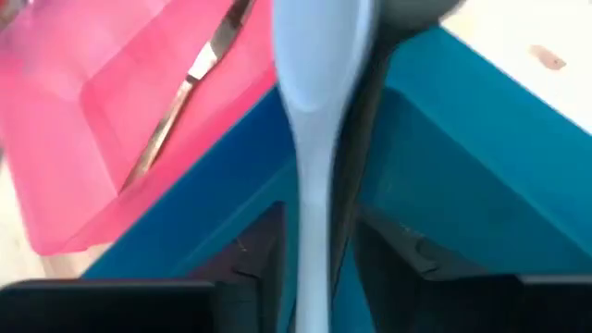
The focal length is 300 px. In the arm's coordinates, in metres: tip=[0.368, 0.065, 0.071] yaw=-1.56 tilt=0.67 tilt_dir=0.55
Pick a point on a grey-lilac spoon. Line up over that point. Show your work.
Grey-lilac spoon: pixel (313, 139)
Where the gripper would land: (335, 217)
Offset right in the image: about -0.006 m
Offset up in the image: about 0.031 m
Image right, in the arm's axes = (cos(yaw), sin(yaw)) = (cos(-1.56), sin(-1.56)) = (0.011, -1.000)
Image up, in the arm's axes = (-sin(yaw), cos(yaw)) = (1.000, 0.011)
Move = offset right * image right + offset up * image up = -0.006 * (0.011, -1.000) + 0.031 * (1.000, 0.011) = (0.031, 0.006) m
Goal = tip + move = (0.368, 0.065) + (0.031, 0.006) = (0.399, 0.071) m
Length of the move = sqrt(0.031^2 + 0.006^2) = 0.032 m
Lined up before the move (within 0.02 m)? 0.032 >= 0.02, so no
